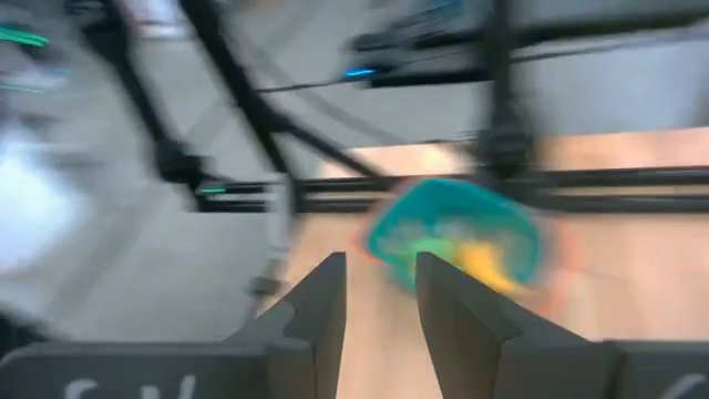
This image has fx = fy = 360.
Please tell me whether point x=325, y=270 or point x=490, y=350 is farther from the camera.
Point x=325, y=270.
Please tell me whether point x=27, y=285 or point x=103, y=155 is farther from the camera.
Point x=103, y=155.
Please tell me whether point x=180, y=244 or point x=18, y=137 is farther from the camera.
Point x=18, y=137.
